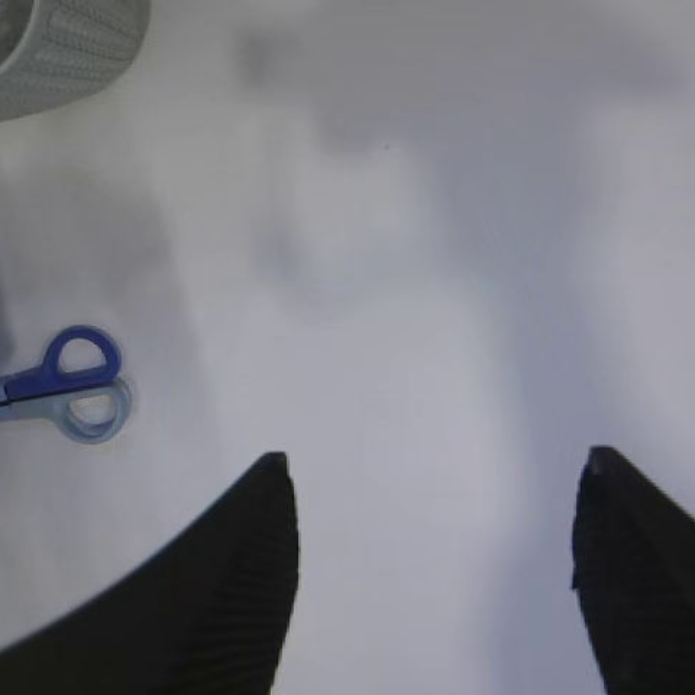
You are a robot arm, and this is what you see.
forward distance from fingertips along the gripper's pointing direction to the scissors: 18.6 centimeters.
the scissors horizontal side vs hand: Left.
